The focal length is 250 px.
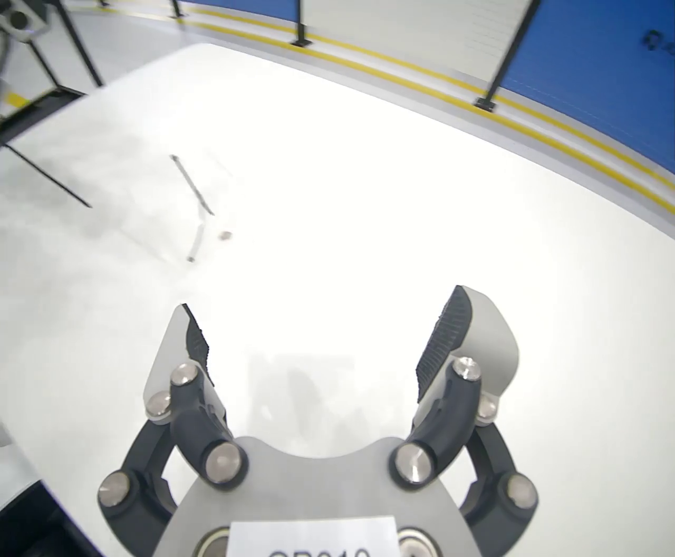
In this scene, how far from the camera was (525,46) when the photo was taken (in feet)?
4.090

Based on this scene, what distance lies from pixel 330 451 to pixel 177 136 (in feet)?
1.398

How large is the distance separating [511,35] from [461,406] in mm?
2084

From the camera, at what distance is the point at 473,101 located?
1501 millimetres

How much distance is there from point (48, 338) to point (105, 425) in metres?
0.104

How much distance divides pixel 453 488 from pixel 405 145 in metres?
0.374

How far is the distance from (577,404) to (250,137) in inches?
18.32

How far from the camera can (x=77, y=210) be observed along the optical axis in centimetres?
28.3

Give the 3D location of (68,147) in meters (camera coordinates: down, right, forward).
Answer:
(-0.195, -0.366, 0.336)

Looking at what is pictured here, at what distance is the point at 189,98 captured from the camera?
39.9 cm

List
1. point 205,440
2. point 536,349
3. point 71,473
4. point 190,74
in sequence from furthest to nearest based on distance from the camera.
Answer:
point 190,74 > point 536,349 > point 71,473 > point 205,440

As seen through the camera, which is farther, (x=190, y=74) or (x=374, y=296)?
(x=190, y=74)

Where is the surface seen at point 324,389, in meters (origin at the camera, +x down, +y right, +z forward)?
(0.085, 0.000, 0.198)

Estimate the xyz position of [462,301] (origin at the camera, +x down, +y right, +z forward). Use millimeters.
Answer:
(8, 49, 87)

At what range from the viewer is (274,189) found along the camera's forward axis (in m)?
0.300

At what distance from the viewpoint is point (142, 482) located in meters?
0.065

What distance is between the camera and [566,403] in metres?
0.192

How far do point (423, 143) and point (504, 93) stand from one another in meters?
1.859

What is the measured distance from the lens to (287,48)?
1.867 meters

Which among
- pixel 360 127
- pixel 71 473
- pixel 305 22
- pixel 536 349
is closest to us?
pixel 71 473

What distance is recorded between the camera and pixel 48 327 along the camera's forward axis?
0.219 meters

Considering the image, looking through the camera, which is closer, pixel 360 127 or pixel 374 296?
pixel 374 296

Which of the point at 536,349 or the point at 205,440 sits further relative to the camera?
the point at 536,349
